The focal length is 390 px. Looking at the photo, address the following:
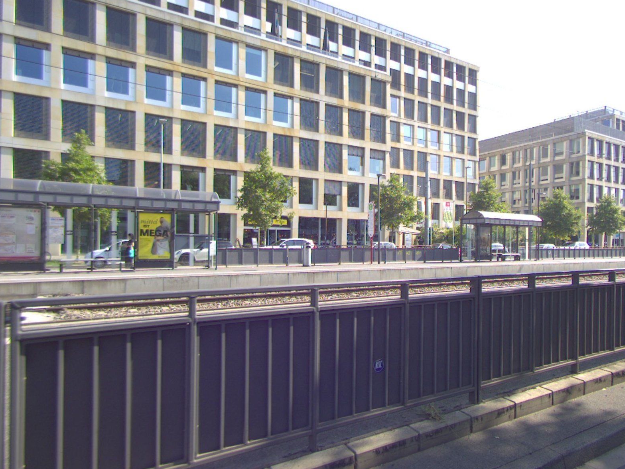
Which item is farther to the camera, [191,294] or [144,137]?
[144,137]

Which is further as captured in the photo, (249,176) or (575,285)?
(249,176)

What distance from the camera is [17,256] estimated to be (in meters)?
14.1

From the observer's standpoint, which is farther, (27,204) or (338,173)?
(338,173)

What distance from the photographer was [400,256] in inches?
850

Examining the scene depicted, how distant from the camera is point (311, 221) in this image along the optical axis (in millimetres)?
47526

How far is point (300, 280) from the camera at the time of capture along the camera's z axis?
46.4 ft

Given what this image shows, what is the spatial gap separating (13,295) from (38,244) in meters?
5.09

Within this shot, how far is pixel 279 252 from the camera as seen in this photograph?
60.6 ft

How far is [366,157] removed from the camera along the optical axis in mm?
42139

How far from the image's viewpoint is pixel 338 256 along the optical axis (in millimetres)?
19909

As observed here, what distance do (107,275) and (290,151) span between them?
28452mm

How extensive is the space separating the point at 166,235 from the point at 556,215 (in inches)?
1843

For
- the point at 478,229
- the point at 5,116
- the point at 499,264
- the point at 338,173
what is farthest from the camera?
the point at 338,173

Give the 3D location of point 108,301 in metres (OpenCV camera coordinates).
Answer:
(-4.64, 1.47, 9.36)

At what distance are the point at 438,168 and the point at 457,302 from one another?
58438 millimetres

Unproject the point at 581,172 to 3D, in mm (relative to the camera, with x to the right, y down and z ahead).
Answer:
(44434, -9895, 61736)

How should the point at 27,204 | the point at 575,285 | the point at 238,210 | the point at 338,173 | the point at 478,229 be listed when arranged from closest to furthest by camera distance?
the point at 575,285 → the point at 27,204 → the point at 478,229 → the point at 238,210 → the point at 338,173

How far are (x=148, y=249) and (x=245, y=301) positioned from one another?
8416 mm

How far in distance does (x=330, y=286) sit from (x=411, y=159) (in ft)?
167

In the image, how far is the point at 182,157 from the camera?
3375cm

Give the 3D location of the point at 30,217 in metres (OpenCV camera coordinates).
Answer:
(-9.64, -0.56, 14.33)

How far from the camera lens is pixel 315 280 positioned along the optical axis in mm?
13457
